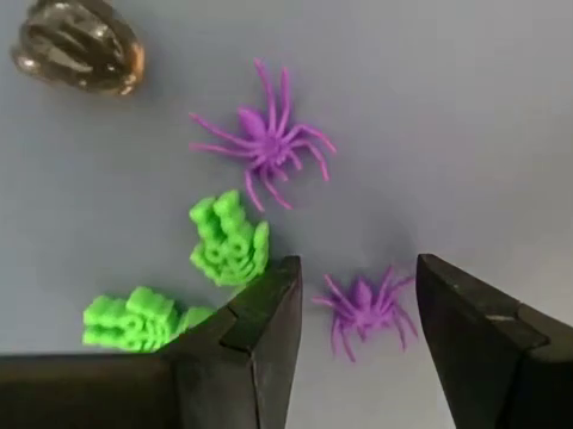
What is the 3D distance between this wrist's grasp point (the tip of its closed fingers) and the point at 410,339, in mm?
27

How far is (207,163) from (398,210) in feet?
0.166

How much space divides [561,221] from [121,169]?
0.389 feet

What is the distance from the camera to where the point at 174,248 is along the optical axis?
10.4cm

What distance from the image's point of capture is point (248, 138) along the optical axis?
9.5cm

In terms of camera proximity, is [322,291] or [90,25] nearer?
[90,25]

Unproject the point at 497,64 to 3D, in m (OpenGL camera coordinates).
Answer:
(0.051, 0.037, -0.090)

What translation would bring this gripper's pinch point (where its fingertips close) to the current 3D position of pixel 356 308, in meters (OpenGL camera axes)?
(0.000, -0.008, -0.002)

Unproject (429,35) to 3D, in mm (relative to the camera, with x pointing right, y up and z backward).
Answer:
(33, 42, -88)

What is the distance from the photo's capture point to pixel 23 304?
109mm

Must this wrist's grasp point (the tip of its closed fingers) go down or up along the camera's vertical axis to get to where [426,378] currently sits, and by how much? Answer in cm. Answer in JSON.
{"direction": "down", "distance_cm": 3.4}

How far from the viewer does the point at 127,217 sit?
101mm

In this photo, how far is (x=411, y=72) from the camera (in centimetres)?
9.0

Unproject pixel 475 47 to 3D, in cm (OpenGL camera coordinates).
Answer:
(4.5, 4.0, -8.9)

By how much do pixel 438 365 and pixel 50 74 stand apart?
107mm

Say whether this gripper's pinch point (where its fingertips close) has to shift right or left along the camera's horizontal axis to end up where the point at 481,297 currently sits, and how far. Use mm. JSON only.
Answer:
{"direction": "right", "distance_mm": 19}

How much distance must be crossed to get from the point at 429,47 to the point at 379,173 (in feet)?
0.105

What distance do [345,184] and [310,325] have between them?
43 mm

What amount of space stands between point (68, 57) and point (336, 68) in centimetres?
5.6

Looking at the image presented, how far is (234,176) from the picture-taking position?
0.322 feet

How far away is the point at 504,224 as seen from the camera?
0.337 ft

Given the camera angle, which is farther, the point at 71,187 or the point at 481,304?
the point at 71,187

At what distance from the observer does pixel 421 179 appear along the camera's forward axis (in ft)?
0.324

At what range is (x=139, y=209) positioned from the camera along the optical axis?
0.101 meters
